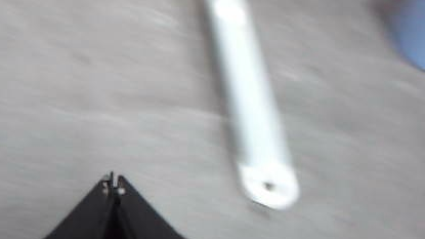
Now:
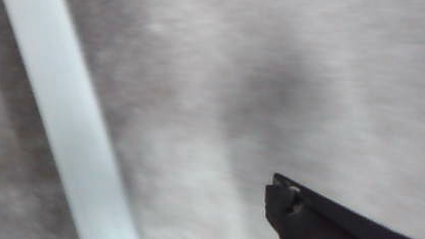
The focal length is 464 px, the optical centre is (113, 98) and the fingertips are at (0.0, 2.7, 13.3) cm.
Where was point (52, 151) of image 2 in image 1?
[235, 96]
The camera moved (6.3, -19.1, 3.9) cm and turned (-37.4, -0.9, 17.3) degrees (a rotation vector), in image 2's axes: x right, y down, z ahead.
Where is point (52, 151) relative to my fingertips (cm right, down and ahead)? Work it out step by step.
In image 1: (235, 96)
Lens distortion: small
Corrected for the turn = (235, 96) rotated by (37.4, 0.9, -17.3) degrees = (216, -311)
Disparity in y = -311 - 151 = -462 px
Pixels from centre = -311 - 98 = -409 px
Depth = (focal length * move down - pixels from centre * move ahead) / disparity = (464 * (-19.1) - (-409) * 3.9) / (-462) = (-8862.4 - (-1595.1)) / (-462) = -7267.3 / (-462) = 15.7 cm
Right of the camera = (x - centre x) * depth / focal length = (52 - 113) * 15.7 / 464 = -2.1 cm
Down from the camera = (y - centre y) * depth / focal length = (151 - 98) * 15.7 / 464 = 1.8 cm
Offset = (right, down, depth) - fingertips = (-2.1, 1.8, 15.7) - (0.0, 2.7, 13.3) = (-2.1, -0.9, 2.4) cm
Between the fingers? no
